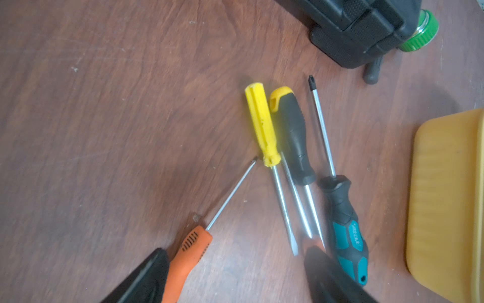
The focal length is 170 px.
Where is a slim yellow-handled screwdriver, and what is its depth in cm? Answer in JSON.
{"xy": [254, 91], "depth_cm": 14.2}
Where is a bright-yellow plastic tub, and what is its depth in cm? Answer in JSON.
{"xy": [436, 203], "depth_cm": 21.5}
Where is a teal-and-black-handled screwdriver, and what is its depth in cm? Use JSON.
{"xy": [348, 248], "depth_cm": 16.8}
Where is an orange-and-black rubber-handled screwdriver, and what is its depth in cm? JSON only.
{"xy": [197, 241], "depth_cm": 12.8}
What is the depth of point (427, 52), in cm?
27.3
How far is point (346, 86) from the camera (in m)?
0.21
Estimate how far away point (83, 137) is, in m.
0.12
